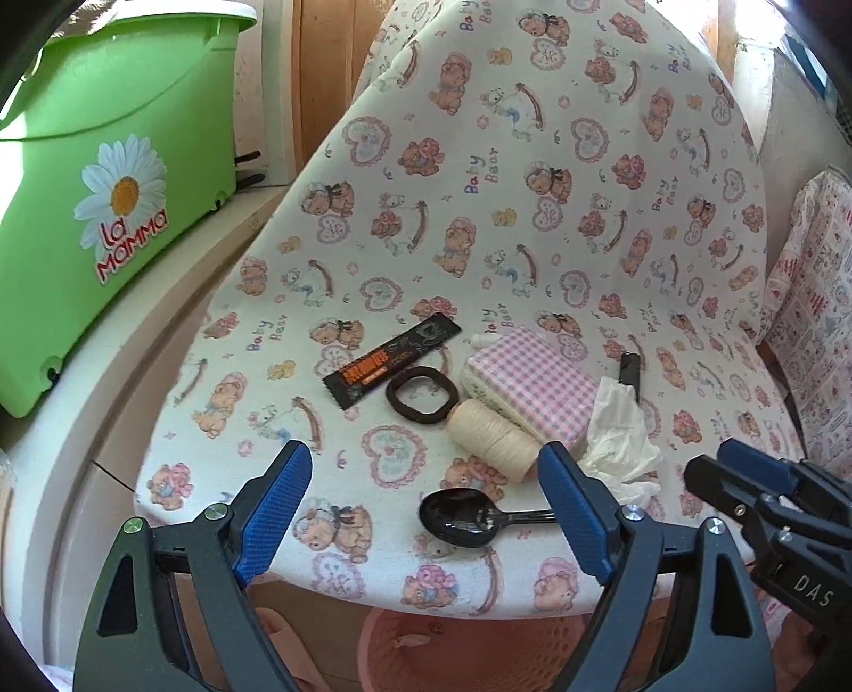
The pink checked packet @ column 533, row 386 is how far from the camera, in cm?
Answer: 16.0 centimeters
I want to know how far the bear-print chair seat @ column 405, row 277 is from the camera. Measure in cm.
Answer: 25.4 centimeters
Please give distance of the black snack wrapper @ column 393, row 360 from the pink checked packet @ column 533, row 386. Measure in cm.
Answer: 8.4 centimeters
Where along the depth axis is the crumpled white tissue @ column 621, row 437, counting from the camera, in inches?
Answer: 5.7 inches
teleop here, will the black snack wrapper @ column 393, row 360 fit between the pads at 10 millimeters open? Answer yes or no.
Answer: no
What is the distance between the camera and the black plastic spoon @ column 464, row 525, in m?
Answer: 0.128 meters
